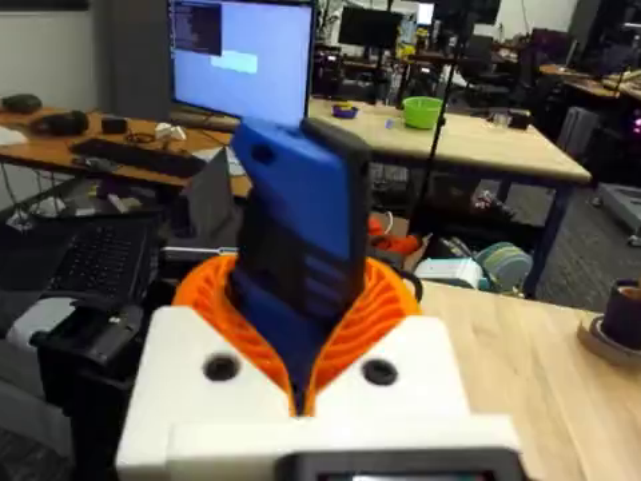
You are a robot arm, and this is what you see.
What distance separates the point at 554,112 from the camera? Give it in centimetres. roughly 574.3cm
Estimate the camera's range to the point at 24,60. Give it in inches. roughly 97.1in
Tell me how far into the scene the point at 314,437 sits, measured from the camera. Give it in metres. roughly 0.109m
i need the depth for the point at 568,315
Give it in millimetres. roughly 865mm
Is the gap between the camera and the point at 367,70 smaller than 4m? no
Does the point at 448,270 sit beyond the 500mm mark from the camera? yes
